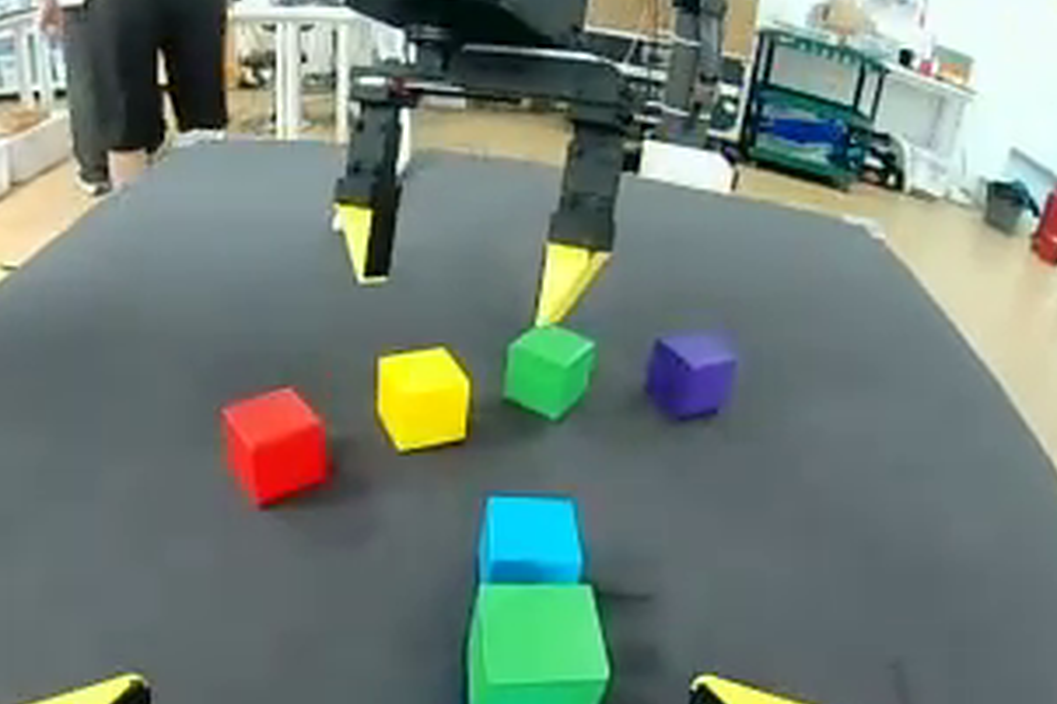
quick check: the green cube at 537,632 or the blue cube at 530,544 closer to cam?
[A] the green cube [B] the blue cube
[A] the green cube
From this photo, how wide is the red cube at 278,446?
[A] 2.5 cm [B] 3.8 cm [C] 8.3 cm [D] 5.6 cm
[B] 3.8 cm
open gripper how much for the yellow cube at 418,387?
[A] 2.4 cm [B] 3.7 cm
[B] 3.7 cm
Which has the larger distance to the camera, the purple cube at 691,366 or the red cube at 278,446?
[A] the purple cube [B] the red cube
[A] the purple cube
